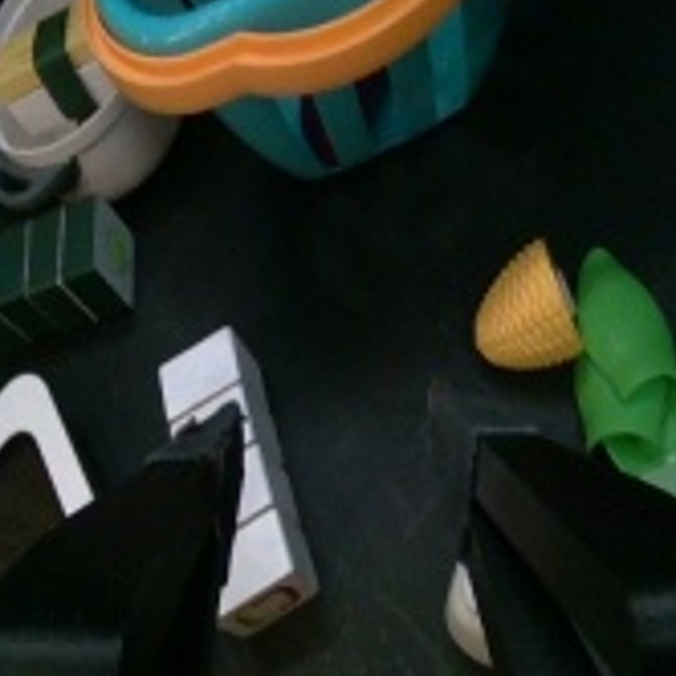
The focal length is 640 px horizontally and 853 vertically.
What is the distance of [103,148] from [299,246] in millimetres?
109

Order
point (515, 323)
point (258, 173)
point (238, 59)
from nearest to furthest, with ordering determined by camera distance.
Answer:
1. point (238, 59)
2. point (515, 323)
3. point (258, 173)

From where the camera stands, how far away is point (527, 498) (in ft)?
0.32

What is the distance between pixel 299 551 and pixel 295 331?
0.285 feet

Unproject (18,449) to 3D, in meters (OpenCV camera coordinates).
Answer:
(-0.155, 0.041, 0.302)

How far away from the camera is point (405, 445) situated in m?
0.28

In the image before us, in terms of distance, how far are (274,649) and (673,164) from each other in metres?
0.24

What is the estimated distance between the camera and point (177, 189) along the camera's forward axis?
36.4 centimetres

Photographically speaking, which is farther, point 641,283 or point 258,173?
point 258,173

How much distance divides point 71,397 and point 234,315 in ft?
0.32

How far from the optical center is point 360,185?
0.33 metres

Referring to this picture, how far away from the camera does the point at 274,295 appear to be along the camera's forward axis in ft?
1.07

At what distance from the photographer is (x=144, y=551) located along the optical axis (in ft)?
0.28

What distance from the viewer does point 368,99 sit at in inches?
11.08

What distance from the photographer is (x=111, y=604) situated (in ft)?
0.24

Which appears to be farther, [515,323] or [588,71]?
[588,71]

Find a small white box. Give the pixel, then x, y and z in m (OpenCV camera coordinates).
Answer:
(262, 547), at (-0.030, 0.061, 0.248)

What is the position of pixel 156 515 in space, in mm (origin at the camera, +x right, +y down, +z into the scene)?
(-27, 20, 94)
